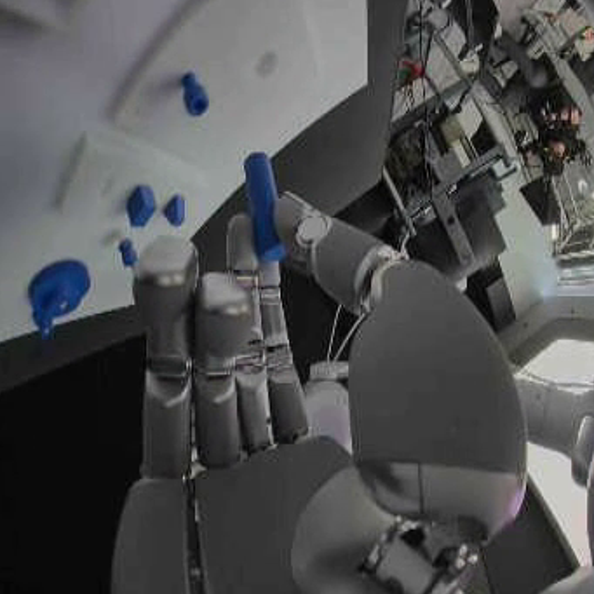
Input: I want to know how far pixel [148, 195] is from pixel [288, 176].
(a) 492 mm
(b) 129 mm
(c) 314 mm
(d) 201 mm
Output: (d)
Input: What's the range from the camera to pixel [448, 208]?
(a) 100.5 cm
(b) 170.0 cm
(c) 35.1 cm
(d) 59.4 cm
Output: (a)
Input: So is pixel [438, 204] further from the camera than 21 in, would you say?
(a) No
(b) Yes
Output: (b)
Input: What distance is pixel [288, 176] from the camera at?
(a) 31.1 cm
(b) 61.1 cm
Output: (a)
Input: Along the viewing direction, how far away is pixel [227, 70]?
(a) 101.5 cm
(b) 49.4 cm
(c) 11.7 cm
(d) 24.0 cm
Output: (c)
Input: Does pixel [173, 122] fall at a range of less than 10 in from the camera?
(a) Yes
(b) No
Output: (a)
